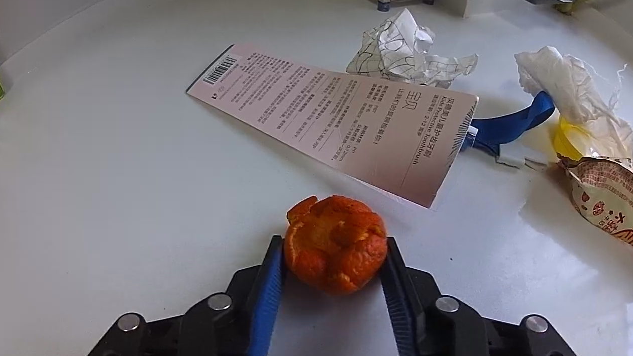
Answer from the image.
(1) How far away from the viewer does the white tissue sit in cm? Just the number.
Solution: 14.1
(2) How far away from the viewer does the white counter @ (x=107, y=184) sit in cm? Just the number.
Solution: 15.2
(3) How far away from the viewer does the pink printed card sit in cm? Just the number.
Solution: 16.2
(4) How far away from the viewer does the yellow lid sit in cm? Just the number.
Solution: 15.2
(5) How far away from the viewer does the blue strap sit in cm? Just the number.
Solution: 15.6
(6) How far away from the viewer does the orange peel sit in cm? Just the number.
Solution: 10.6
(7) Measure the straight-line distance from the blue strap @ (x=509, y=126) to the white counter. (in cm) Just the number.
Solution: 24.2
